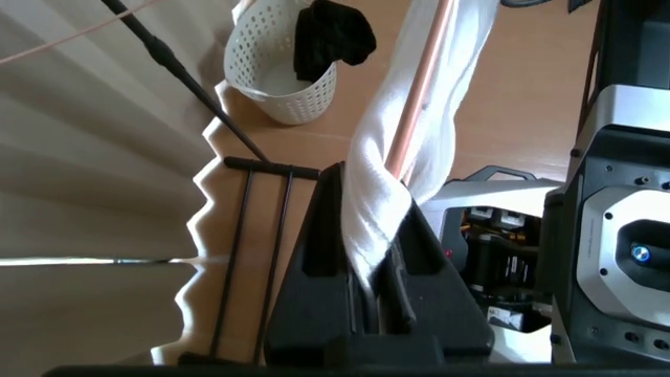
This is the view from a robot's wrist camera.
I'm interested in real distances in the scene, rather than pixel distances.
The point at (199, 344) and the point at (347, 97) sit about 109.4 cm from each other.
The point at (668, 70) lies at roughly 38.3 cm from the camera.
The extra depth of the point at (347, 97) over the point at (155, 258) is 29.6 cm.
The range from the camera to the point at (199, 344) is 123.0 cm.
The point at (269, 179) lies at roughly 133.6 cm from the camera.
